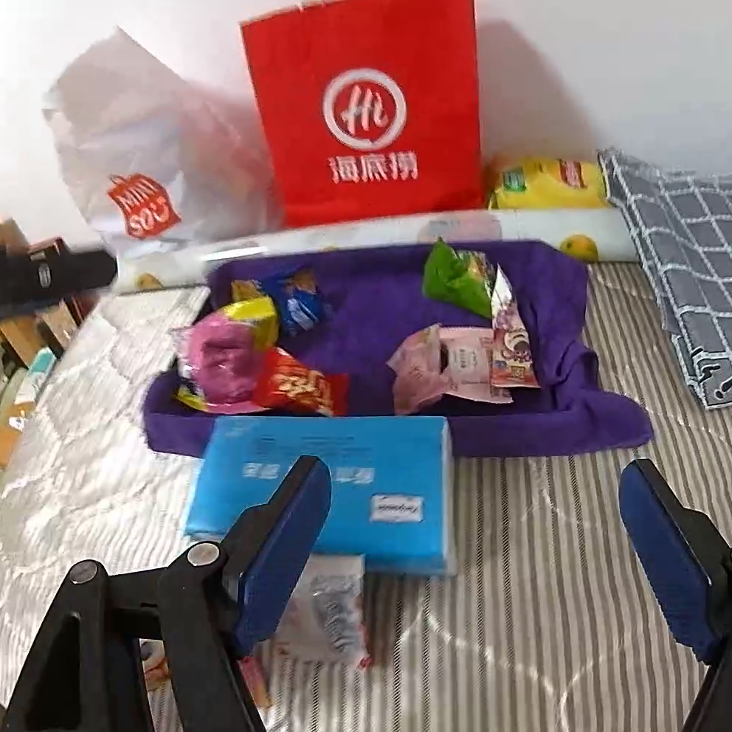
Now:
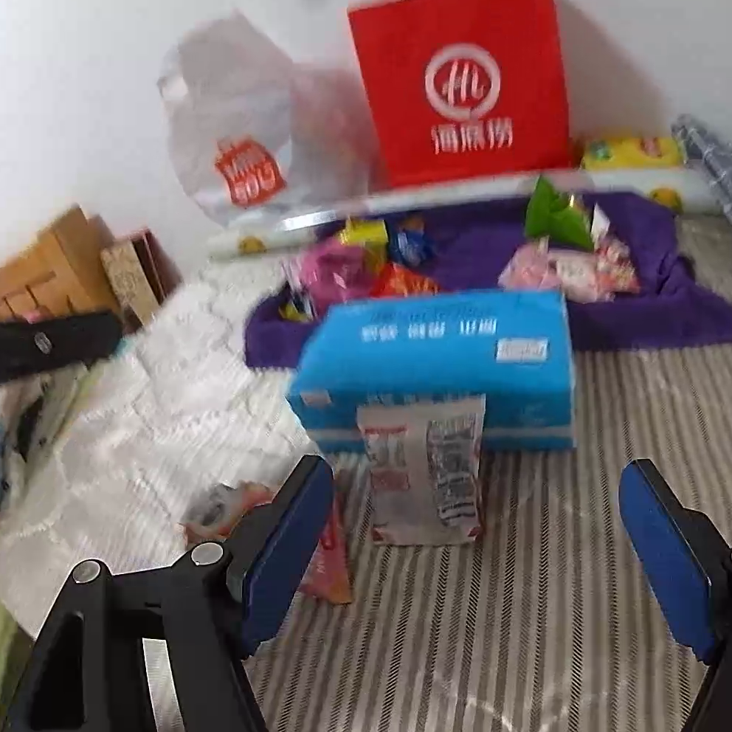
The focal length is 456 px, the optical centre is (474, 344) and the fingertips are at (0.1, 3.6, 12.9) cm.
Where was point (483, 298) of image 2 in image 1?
[363, 431]
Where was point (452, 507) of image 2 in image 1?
[343, 637]
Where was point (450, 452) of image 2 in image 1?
[334, 602]
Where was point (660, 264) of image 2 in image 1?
[559, 363]
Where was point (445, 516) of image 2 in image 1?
[338, 644]
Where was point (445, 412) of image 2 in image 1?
[326, 567]
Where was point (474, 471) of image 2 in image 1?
[357, 609]
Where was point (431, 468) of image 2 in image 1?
[319, 614]
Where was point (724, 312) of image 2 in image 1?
[622, 420]
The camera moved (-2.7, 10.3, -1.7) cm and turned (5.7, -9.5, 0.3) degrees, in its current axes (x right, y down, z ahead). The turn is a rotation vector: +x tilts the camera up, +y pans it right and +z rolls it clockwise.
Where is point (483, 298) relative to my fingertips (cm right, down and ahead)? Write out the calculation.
In image 1: (363, 431)
Lens distortion: small
Without the rotation = (363, 431) rotated by (-5.7, 9.5, -0.3) degrees = (440, 477)
Disparity in y = 477 − 298 = 179 px
Pixels from centre = 477 − 344 = 133 px
Depth = (focal length × move down − pixels from centre × move ahead) ÷ disparity = (456 × 10.3 − 133 × (-1.7)) ÷ 179 = (4696.8 − (-226.1)) ÷ 179 = 4922.9 ÷ 179 = 27.5 cm
Right of the camera = (x − centre x) × depth ÷ focal length = (483 − 474) × 27.5 ÷ 456 = 0.5 cm
Down from the camera = (y − centre y) × depth ÷ focal length = (298 − 344) × 27.5 ÷ 456 = -2.8 cm
From the fingertips = (right, down, depth) − fingertips = (0.5, -2.8, 27.5) − (0.1, 3.6, 12.9) = (0.4, -6.4, 14.6) cm
Between the fingers? no
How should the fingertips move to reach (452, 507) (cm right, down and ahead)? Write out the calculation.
In image 1: (343, 637)
Lens distortion: too large to triangulate
Estimated depth ≈ 21.1 cm
Right of the camera ≈ -1.1 cm
Down from the camera ≈ 7.9 cm
From the fingertips = (right, down, depth) − fingertips = (-1.1, 7.9, 21.1) − (0.1, 3.6, 12.9) = (-1.2, 4.3, 8.2) cm
Between the fingers? no
